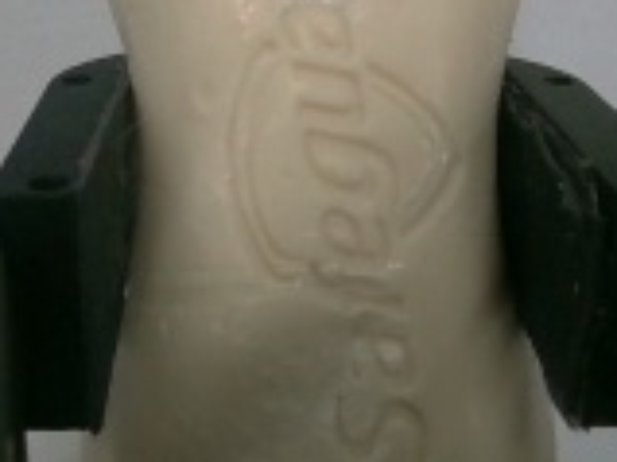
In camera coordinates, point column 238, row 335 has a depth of 8 centimeters.
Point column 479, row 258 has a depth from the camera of 9 centimeters.
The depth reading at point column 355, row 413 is 8 centimeters.
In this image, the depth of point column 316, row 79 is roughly 8 centimeters.
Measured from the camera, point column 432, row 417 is 8 centimeters away.
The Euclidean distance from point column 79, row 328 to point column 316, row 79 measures 3 centimeters.
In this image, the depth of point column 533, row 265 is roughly 9 centimeters.
